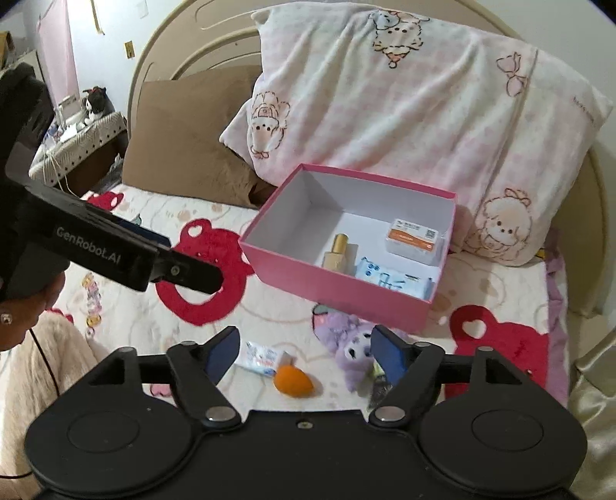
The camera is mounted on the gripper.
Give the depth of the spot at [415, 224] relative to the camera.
about 0.461 metres
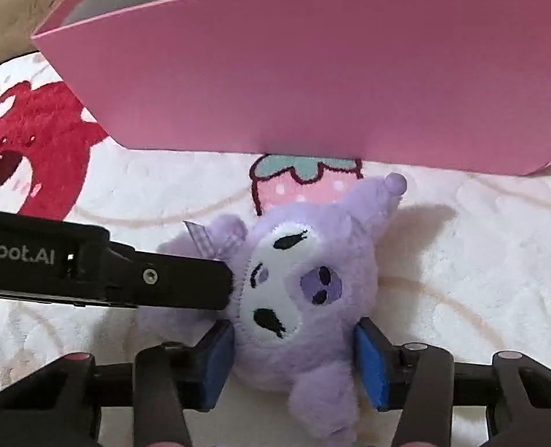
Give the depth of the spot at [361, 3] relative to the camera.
about 0.139 metres
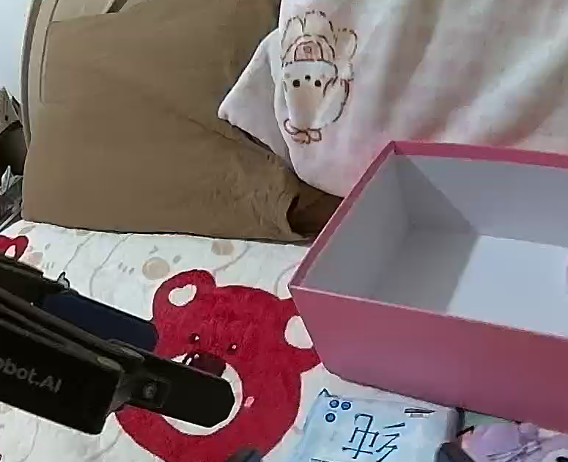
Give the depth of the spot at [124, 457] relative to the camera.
about 0.449 metres
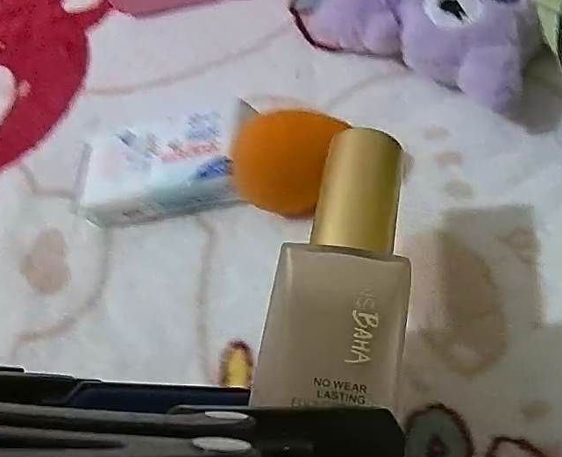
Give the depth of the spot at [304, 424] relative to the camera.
about 0.113 metres
